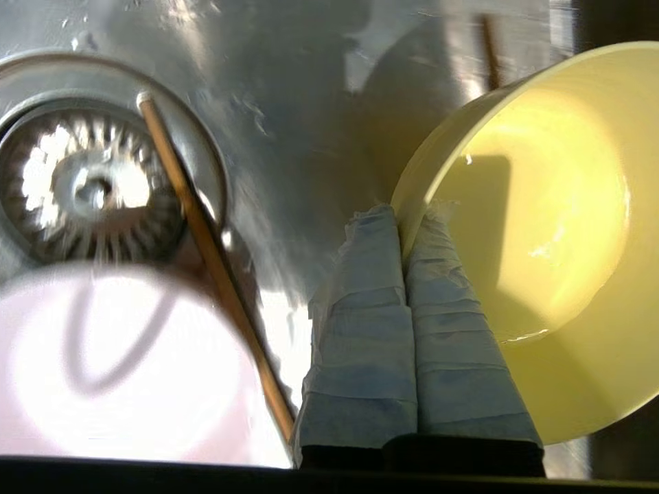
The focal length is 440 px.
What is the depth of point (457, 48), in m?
0.202
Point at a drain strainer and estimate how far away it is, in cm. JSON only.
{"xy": [85, 200], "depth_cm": 19.5}
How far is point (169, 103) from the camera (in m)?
0.184
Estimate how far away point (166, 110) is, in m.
0.185
